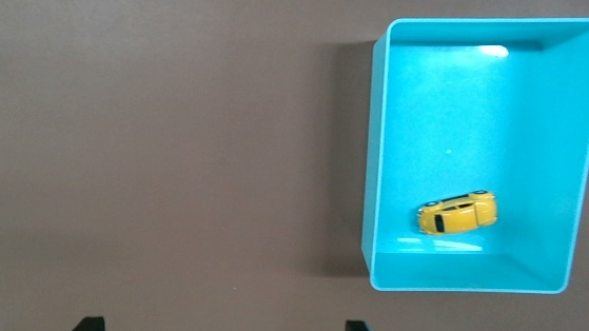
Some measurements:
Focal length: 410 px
**Could you tell me whether the yellow beetle car at [462, 213] would fit into a gap 23 mm wide? Answer yes or no.**
No.

**How long do you think the yellow beetle car at [462, 213] is? Use a full sentence.**
In the real world, the longest dimension of the yellow beetle car at [462, 213] is about 102 mm.

**Give the depth of the turquoise bin at [480, 100] relative to the camera. Use a full sentence.**
The turquoise bin at [480, 100] appears at a camera distance of 546 mm.

**Please report the distance between the lens and the yellow beetle car at [462, 213]. Use a full sentence.**
The yellow beetle car at [462, 213] lies at roughly 541 mm from the camera.

